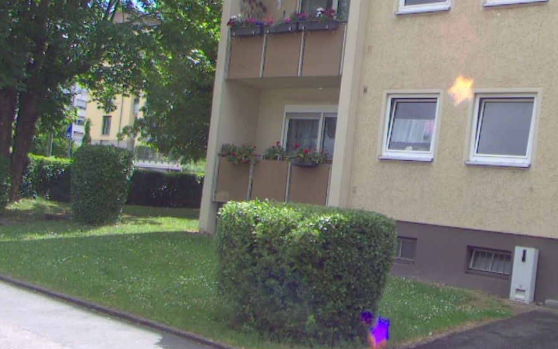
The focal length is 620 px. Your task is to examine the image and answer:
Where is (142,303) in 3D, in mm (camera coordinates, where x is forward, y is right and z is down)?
(7025, -1448, 1359)

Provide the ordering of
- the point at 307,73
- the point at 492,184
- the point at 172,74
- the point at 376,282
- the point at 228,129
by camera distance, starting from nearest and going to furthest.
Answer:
the point at 376,282 < the point at 492,184 < the point at 307,73 < the point at 228,129 < the point at 172,74

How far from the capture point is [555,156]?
31.6ft

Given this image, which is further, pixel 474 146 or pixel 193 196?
pixel 193 196

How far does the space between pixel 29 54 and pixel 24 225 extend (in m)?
4.08

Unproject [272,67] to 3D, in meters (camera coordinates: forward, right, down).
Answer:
(14.03, -0.09, -2.23)

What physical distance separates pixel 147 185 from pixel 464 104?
17.7 m

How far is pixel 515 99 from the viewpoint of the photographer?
1044cm

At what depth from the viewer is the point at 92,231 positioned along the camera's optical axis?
13275 millimetres

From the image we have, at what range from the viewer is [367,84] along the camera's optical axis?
12477mm

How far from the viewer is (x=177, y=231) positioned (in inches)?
572

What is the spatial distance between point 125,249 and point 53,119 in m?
8.70

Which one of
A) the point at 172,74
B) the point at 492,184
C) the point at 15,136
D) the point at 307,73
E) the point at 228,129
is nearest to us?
the point at 492,184

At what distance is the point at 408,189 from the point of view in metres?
11.5

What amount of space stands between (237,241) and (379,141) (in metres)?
6.63

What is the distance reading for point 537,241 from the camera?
974 cm

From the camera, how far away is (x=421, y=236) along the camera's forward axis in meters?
11.3

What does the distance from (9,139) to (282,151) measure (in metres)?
8.28

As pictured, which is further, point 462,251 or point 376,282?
point 462,251

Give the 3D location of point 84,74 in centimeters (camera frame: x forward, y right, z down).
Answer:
(1794, -502, -249)

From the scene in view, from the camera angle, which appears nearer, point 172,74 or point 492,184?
point 492,184

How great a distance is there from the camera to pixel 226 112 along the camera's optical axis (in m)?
15.1

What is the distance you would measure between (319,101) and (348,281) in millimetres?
9404
